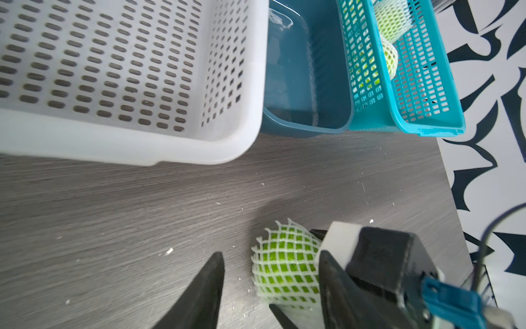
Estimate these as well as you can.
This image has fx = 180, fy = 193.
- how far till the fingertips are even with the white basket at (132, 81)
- 142 mm.
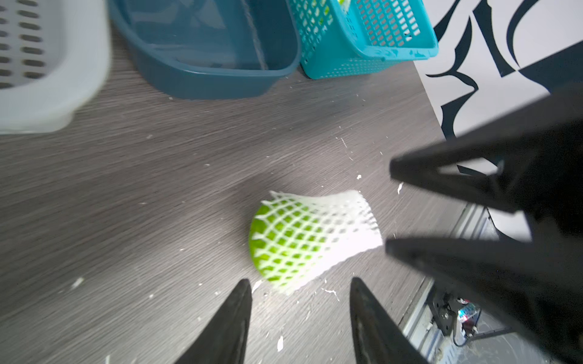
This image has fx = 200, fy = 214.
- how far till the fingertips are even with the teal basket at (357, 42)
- 186 mm.
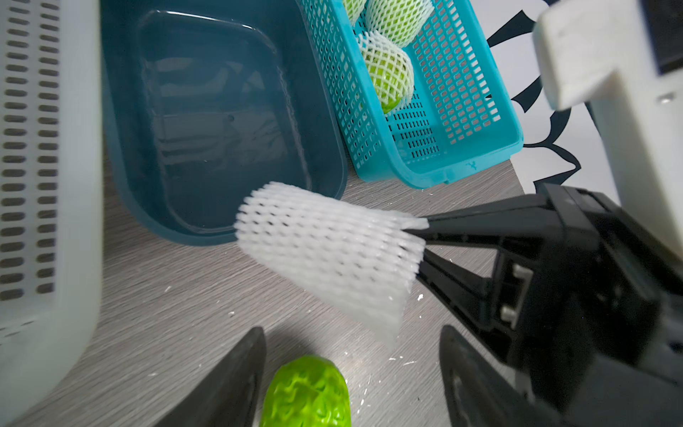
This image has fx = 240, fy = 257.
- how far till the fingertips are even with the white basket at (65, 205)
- 29 mm.
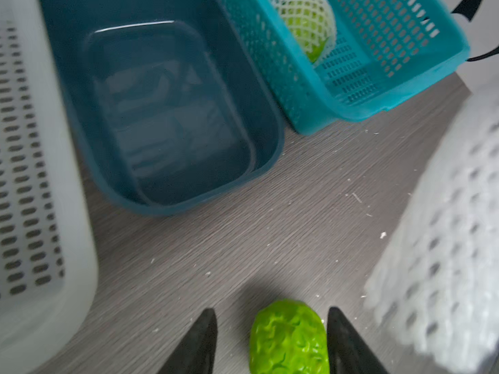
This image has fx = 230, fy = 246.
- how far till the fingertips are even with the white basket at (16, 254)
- 82 mm.
